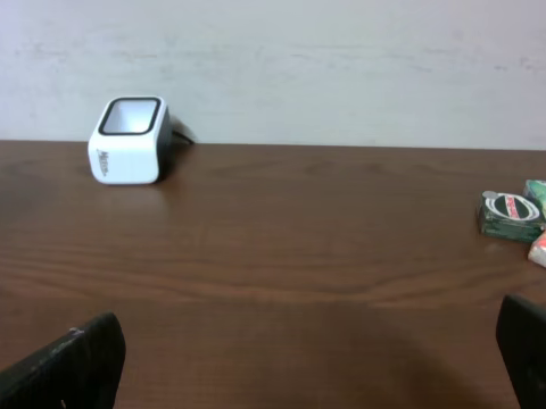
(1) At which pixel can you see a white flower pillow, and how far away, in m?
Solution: not in this picture
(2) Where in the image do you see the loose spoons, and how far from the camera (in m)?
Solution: can't see any loose spoons
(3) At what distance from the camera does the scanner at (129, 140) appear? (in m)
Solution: 0.48
